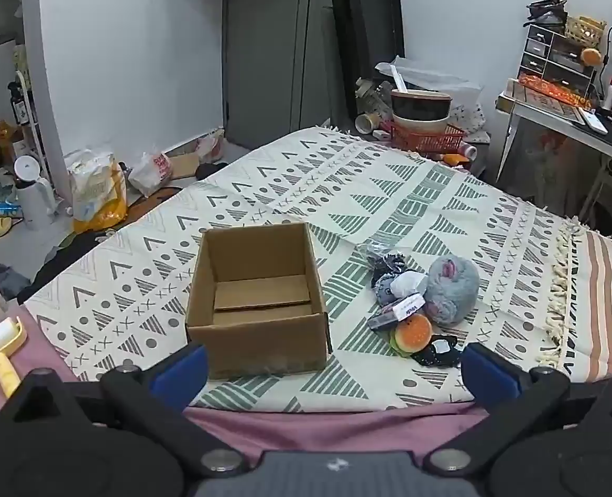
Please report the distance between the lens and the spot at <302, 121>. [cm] 167.4 centimetres.
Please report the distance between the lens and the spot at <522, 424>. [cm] 6.5 centimetres.
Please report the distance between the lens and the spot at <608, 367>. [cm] 42.4 centimetres.
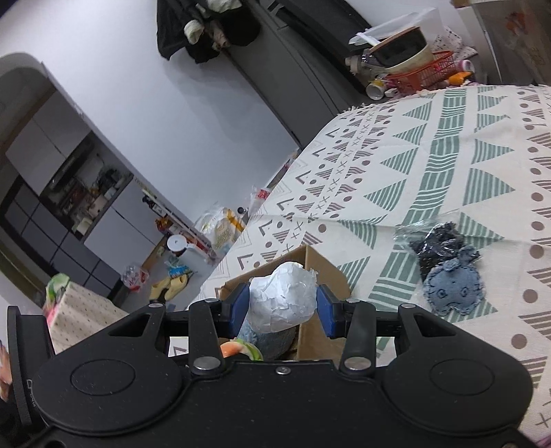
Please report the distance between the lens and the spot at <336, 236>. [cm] 38.7 centimetres.
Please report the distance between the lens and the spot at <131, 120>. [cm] 110.0 centimetres.
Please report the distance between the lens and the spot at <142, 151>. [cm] 117.0 centimetres.
